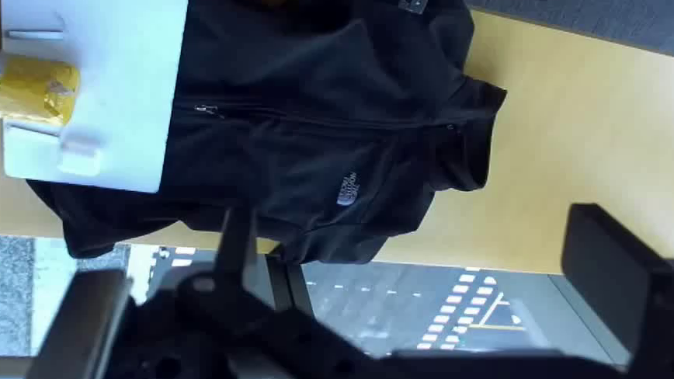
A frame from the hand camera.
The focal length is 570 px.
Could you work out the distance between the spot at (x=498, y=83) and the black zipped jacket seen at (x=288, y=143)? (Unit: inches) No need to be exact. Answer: Straight line: 12 inches.
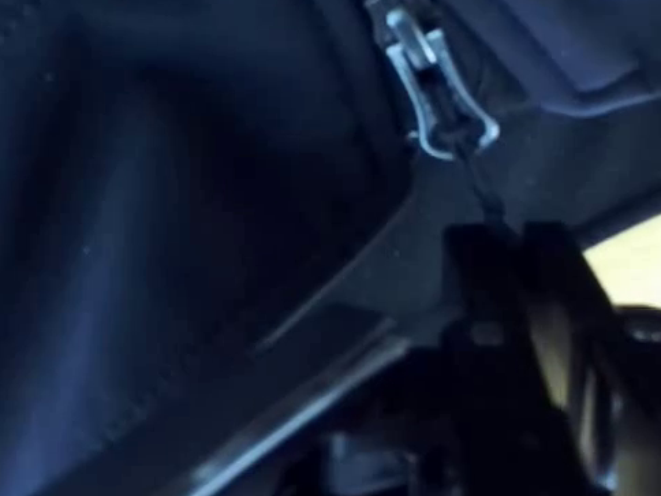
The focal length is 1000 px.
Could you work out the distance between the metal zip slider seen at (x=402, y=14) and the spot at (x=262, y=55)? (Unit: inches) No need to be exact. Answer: Straight line: 1 inch.
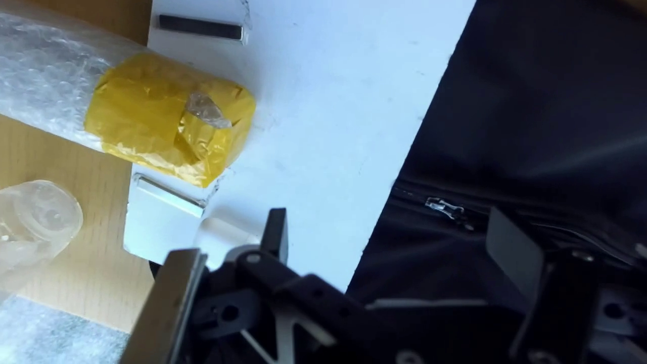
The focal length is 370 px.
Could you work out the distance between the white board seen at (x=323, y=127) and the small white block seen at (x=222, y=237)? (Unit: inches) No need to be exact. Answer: Straight line: 5 inches.
